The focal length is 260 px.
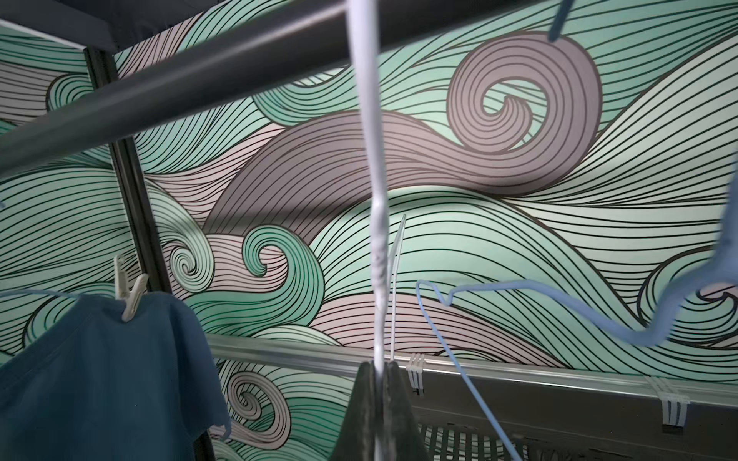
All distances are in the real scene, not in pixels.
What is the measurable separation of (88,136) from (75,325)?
282 millimetres

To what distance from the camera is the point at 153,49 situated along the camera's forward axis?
48.3cm

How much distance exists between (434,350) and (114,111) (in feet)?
1.360

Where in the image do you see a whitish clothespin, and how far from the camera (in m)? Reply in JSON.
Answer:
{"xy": [128, 295], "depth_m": 0.342}

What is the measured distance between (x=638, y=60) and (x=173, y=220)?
75.4 cm

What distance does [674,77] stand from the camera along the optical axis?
0.252 metres

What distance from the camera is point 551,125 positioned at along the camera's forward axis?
0.293m

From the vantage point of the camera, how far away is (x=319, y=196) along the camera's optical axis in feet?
1.361

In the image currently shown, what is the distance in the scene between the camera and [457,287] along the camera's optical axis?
364 mm

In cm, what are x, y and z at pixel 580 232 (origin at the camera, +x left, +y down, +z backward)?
(-24.0, 0.5, -30.4)

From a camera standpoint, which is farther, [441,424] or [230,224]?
[230,224]

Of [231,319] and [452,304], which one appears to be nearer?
[452,304]

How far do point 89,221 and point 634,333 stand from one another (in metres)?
0.865

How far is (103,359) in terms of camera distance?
0.298 meters

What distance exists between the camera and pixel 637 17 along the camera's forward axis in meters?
0.253

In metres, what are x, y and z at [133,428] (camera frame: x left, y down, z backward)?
(0.298, 0.229, -0.317)

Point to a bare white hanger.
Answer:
[377, 239]

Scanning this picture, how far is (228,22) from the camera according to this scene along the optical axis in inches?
16.38

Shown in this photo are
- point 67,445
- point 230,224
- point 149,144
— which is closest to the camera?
point 67,445

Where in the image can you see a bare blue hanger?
(599, 323)
